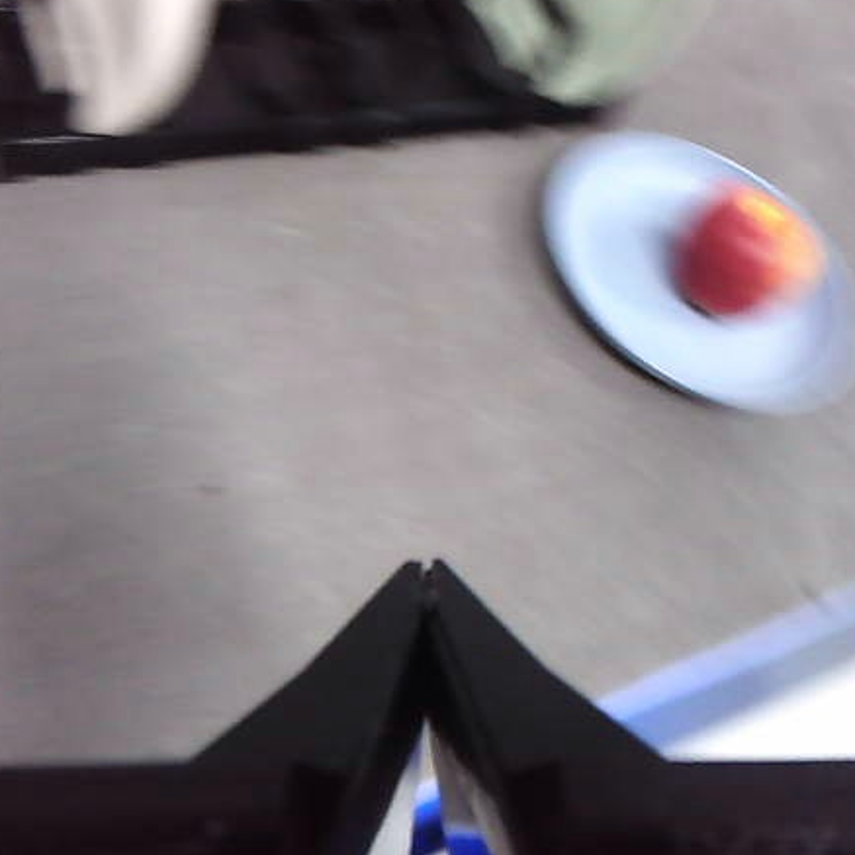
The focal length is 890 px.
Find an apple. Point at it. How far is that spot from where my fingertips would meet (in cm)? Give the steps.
Where the fingertips would meet: pixel (430, 623), depth ≈ 12.3 cm
Apple: pixel (742, 251), depth ≈ 51.1 cm
Ahead = object depth − fingertip depth = 51.1 − 12.3 = 38.8 cm
Right of the fingertips ≈ 18.2 cm
Down from the fingertips ≈ -12.1 cm
Distance = √(ahead² + right² + down²) = √(38.8² + 18.2² + (-12.1)²) = 44.5 cm
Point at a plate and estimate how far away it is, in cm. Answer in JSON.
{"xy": [629, 253], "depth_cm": 55.8}
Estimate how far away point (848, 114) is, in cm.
69.8
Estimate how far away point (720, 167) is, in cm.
60.9
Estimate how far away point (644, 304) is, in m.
0.541
